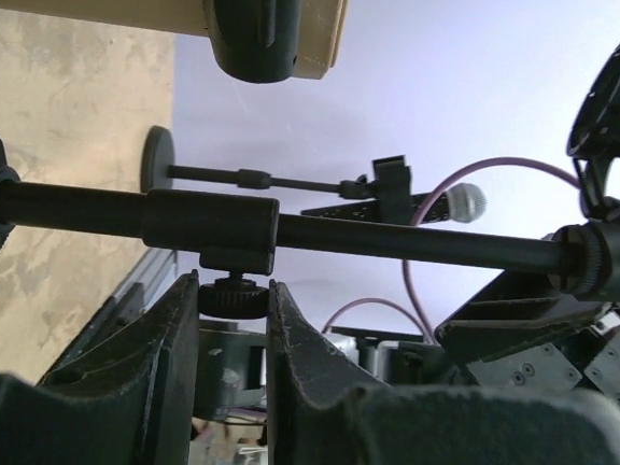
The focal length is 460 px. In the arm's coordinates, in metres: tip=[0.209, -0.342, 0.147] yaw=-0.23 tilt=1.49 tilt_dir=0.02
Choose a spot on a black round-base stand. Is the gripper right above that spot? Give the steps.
Black round-base stand: at (157, 163)
Going straight down, the gripper lands at: (233, 286)
Gap right in the image ≈ 0.376 m, ignoring height (the point only appears left of the landing spot because of the viewpoint)
Gap up in the image ≈ -0.160 m, ignoring height (the point only appears above the landing spot because of the viewpoint)
Image right, in the arm's axes = (cos(yaw), sin(yaw)) = (cos(-0.23), sin(-0.23)) = (0.974, -0.228)
Image up, in the arm's axes = (-sin(yaw), cos(yaw)) = (0.228, 0.974)
Move = gap right × image right + gap up × image up = 0.376 × (0.974, -0.228) + (-0.160) × (0.228, 0.974) = (0.330, -0.242) m
Target = tip + move = (0.209, -0.342) + (0.330, -0.242) = (0.539, -0.584) m
Distance to move = √(0.330² + (-0.242)²) = 0.409 m
Lined up (within 0.02 m)? 0.409 ≥ 0.02, so no
